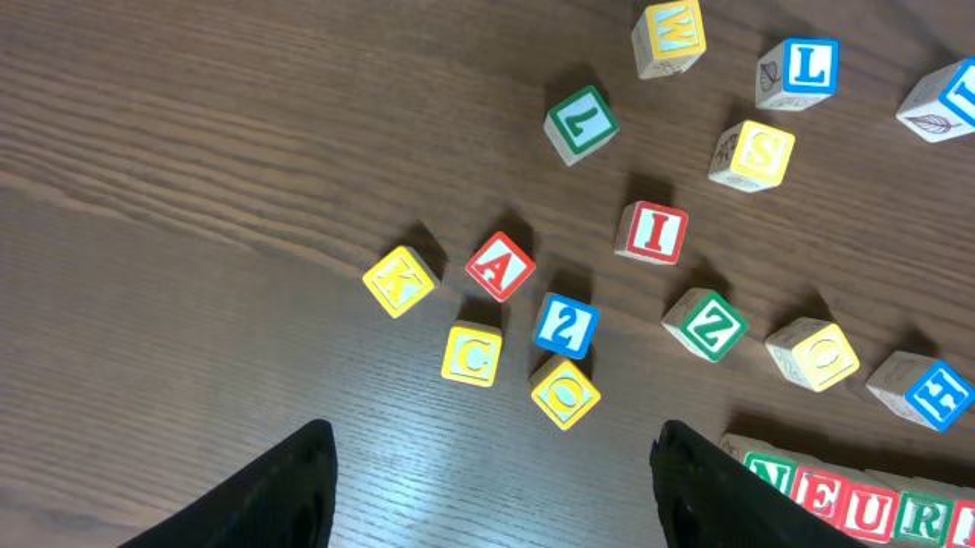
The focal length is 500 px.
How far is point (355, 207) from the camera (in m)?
0.306
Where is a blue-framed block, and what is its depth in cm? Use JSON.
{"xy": [556, 343], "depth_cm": 27.6}
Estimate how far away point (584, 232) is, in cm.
30.5
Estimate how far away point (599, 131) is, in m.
0.274
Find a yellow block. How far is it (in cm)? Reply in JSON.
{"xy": [473, 355], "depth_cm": 27.7}
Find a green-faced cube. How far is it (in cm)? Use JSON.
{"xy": [581, 127], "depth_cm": 27.4}
